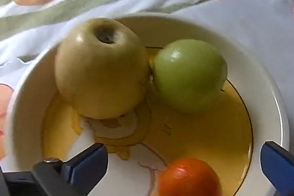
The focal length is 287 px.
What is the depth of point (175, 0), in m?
0.59
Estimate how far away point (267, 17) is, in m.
0.31
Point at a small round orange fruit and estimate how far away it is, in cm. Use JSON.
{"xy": [190, 187], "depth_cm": 14.9}
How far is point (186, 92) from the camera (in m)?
0.20
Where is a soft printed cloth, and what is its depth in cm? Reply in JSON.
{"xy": [266, 8], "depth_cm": 31.9}
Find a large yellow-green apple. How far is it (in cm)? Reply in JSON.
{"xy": [101, 71], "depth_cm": 18.0}
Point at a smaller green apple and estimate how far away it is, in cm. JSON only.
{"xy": [189, 75], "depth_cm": 19.4}
